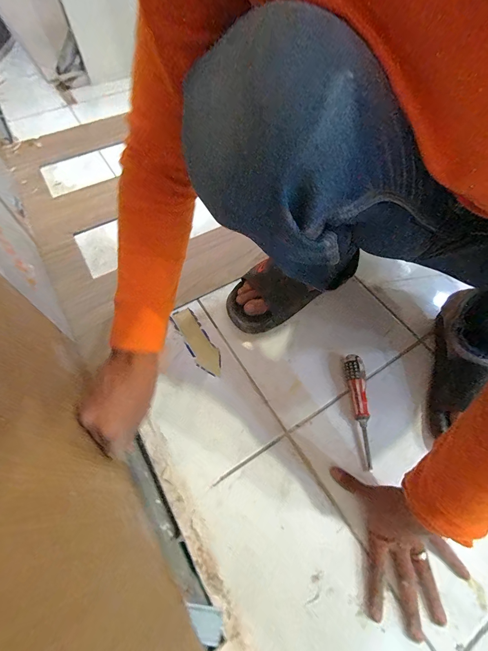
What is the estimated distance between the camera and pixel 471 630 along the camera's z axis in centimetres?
35.5

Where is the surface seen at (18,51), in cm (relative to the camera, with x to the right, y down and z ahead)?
(-91.3, -111.2, 120.9)

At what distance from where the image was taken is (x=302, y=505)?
41.9 cm

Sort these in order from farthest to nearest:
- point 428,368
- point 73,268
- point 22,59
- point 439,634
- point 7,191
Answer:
1. point 22,59
2. point 7,191
3. point 73,268
4. point 428,368
5. point 439,634

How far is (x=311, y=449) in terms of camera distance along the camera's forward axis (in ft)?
1.492

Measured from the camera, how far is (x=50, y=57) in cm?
168.0

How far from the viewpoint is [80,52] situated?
978 millimetres

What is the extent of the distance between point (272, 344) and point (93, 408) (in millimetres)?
308

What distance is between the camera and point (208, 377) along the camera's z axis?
1.665ft

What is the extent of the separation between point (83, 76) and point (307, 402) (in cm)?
128.7

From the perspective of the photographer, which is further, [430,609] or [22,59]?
[22,59]

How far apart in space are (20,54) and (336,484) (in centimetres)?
185.1

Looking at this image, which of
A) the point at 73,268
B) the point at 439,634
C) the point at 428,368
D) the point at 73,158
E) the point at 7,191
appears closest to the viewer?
the point at 439,634

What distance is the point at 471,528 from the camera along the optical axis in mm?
274

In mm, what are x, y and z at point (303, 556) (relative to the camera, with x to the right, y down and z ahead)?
(78, 302, 390)

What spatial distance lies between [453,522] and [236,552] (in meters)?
0.259

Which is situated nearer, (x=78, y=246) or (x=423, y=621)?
(x=423, y=621)

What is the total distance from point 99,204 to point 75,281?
0.760 feet

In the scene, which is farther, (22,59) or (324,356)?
(22,59)

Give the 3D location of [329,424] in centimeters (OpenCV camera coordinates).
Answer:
(13.5, 15.6, 47.1)

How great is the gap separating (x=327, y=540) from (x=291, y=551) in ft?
0.164

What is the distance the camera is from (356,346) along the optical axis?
549mm

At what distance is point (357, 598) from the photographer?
1.199ft
